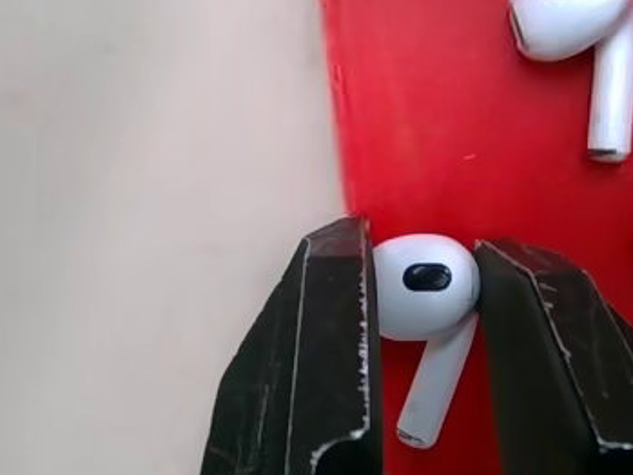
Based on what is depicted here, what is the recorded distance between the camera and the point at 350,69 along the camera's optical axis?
0.347 feet

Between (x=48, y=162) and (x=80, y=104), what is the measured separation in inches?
0.41

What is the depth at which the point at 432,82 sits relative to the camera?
0.341 feet

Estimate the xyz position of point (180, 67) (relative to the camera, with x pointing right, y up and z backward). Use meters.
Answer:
(-0.020, 0.026, -0.109)

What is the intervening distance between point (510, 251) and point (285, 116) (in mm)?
39

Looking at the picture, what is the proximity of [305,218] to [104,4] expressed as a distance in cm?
4.5

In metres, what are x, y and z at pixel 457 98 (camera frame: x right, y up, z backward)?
(0.021, 0.020, -0.104)

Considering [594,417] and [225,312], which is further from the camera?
[225,312]

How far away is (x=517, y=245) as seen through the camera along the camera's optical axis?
101 millimetres

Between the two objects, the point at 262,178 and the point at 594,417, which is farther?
the point at 262,178

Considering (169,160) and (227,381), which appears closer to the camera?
(227,381)

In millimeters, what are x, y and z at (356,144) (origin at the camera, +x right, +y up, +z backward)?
(6, 14, -107)

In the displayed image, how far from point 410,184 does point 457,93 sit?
0.015m

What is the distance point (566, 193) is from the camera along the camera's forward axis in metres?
0.103

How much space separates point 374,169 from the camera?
0.107 meters

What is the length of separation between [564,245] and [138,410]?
0.069 metres

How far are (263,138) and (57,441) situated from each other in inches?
2.24

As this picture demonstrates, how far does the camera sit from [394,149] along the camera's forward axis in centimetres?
10.6

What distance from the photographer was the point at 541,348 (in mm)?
72

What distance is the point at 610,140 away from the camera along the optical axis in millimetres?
96

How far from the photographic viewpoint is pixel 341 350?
0.224ft
